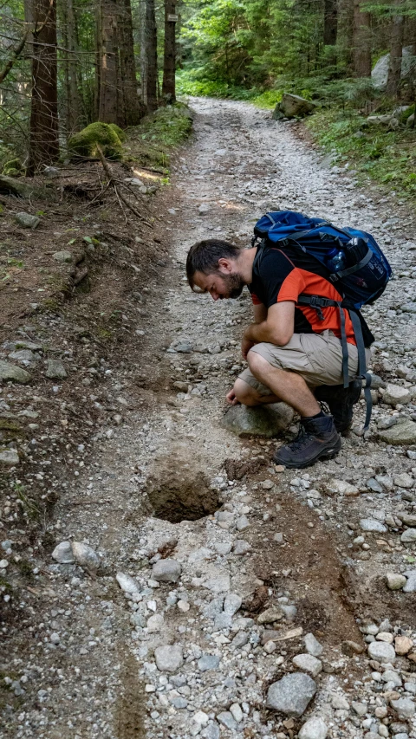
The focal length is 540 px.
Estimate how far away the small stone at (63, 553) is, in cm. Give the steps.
Opposite edges: (51, 555), (73, 555)
True size ≈ 12.4 cm
Size in the image = 73 − 51 = 22 px
Depth = focal length × true size ÷ size in the image = 540 × 12.4 ÷ 22 = 304.4 cm
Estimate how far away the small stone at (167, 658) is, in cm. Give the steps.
Opposite edges: (154, 658), (183, 658)
True size ≈ 13.6 cm
Size in the image = 183 − 154 = 29 px
Depth = focal length × true size ÷ size in the image = 540 × 13.6 ÷ 29 = 253.2 cm
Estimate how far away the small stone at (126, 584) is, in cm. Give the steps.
Opposite edges: (117, 572), (137, 593)
True size ≈ 15.6 cm
Size in the image = √((137 − 117)² + (593 − 572)²) = 29 px
Depth = focal length × true size ÷ size in the image = 540 × 15.6 ÷ 29 = 290.5 cm
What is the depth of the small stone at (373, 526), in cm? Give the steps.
Opposite edges: (359, 524), (386, 526)
True size ≈ 15.9 cm
Size in the image = √((386 − 359)² + (526 − 524)²) = 27 px
Depth = focal length × true size ÷ size in the image = 540 × 15.9 ÷ 27 = 318.0 cm
